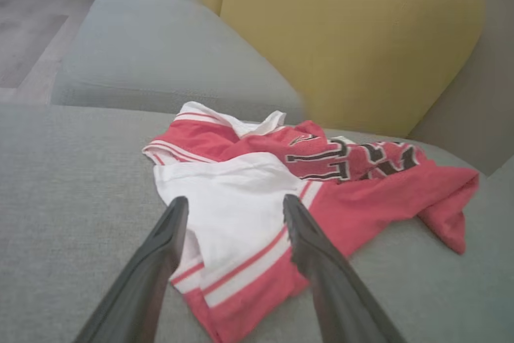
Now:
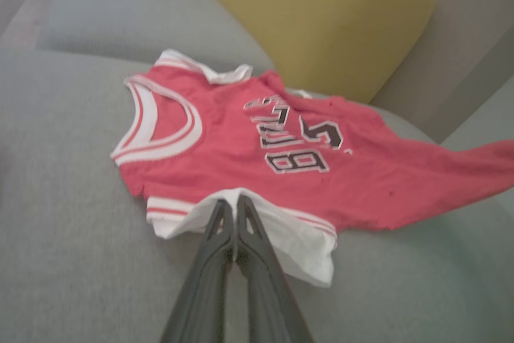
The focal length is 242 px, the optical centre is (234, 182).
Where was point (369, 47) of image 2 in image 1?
[410, 77]
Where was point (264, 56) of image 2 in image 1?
[291, 91]
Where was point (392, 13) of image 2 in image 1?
[436, 40]
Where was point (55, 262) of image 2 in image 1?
out of view
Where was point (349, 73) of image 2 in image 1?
[388, 105]
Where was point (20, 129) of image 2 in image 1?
[3, 234]
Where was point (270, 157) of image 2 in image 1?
moved
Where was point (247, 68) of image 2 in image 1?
[280, 115]
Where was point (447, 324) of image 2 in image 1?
out of view
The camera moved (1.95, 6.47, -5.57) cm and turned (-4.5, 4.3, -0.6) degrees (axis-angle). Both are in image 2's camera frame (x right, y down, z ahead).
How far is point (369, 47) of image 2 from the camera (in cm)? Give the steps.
Same point in image 1: (410, 77)
Lens distortion: too large to triangulate
Estimated depth ≈ 59.3 cm
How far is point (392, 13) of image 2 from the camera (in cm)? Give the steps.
Same point in image 1: (436, 40)
Lens distortion: too large to triangulate
Estimated depth ≈ 54.3 cm
